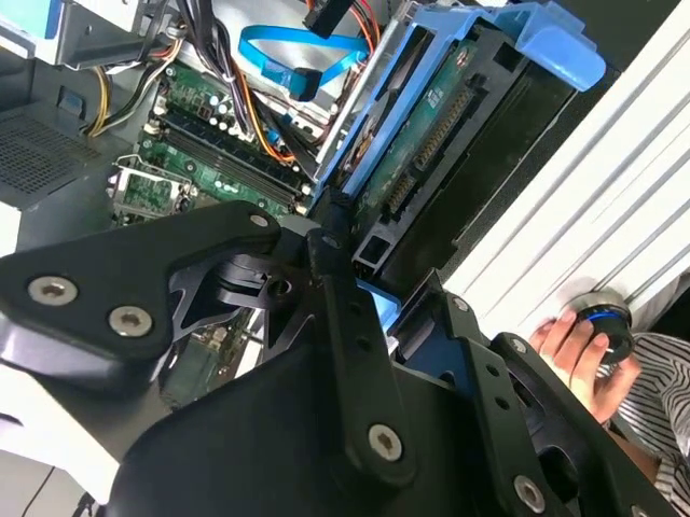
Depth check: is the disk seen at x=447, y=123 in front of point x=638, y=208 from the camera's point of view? Yes.
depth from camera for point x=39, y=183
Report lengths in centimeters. 30.6
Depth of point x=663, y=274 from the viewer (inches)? 17.3
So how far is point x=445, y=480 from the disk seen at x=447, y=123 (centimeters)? 8.9
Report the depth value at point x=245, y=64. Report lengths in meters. 0.370
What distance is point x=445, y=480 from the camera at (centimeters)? 7.1
